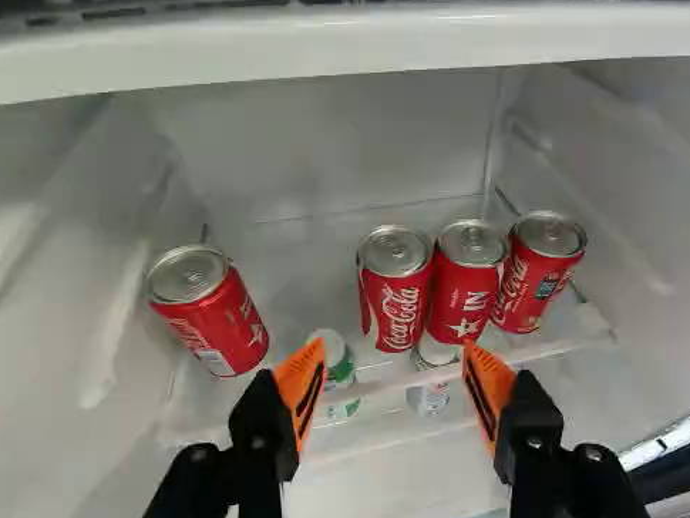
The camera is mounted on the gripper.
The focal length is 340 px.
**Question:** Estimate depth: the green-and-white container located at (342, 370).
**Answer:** 34.8 cm.

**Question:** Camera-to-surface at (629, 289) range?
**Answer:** 25.3 cm.

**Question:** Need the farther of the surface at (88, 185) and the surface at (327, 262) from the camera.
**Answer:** The surface at (327, 262).

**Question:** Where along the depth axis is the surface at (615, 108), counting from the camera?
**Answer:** 24.9 cm.

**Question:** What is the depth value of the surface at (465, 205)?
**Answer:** 47.6 cm.

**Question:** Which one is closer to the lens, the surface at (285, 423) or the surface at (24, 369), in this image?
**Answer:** The surface at (285, 423).

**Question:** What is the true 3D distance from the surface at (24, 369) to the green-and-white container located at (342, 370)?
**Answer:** 23.6 cm.

